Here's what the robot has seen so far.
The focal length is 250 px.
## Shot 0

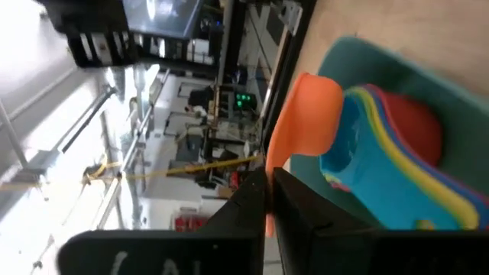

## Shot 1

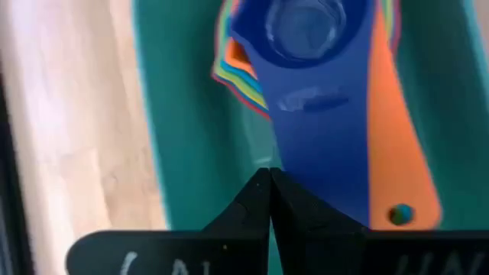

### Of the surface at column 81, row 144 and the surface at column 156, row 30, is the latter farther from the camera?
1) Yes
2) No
2)

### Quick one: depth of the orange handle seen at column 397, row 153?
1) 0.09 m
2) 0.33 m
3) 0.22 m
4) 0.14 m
1)

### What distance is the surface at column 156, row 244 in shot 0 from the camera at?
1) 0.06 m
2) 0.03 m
2)

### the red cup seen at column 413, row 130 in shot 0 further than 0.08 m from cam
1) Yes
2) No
1)

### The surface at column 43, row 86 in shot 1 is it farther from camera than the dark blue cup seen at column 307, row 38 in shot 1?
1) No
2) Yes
2)

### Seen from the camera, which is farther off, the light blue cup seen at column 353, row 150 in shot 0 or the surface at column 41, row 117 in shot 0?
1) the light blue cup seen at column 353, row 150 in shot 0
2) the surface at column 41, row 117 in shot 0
2)

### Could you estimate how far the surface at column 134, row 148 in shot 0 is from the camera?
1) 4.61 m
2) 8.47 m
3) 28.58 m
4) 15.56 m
1)

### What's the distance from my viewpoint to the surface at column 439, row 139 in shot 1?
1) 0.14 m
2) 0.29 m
1)

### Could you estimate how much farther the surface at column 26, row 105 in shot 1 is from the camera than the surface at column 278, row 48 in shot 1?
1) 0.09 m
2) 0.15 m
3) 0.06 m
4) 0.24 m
2)

